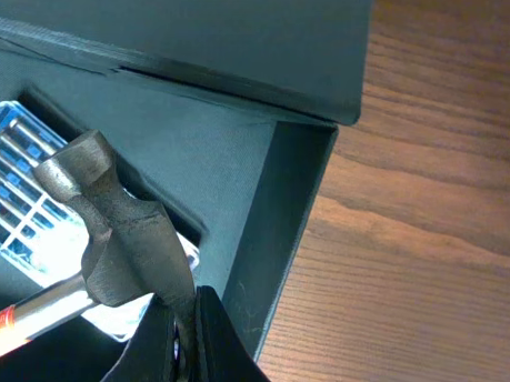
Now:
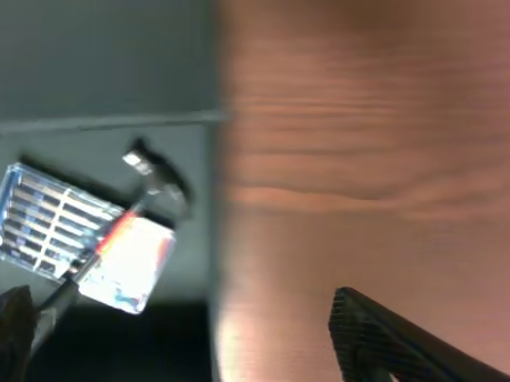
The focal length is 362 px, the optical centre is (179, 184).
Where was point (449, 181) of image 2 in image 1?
out of view
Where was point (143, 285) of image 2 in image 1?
hidden
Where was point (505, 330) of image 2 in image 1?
out of view
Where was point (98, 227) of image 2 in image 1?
hidden
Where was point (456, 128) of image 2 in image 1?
out of view
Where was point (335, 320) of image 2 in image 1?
on the gripper
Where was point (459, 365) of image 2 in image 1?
on the gripper
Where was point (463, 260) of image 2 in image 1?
out of view
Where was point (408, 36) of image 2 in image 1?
out of view
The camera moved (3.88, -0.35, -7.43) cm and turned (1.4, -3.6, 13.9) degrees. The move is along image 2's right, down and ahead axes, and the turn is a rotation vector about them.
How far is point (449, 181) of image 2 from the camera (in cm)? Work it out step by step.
Match in image 1: out of view, so can't triangulate
Depth ≈ 27.7 cm
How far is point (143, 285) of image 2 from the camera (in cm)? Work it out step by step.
Match in image 1: hidden, so can't triangulate
Depth ≈ 28.9 cm
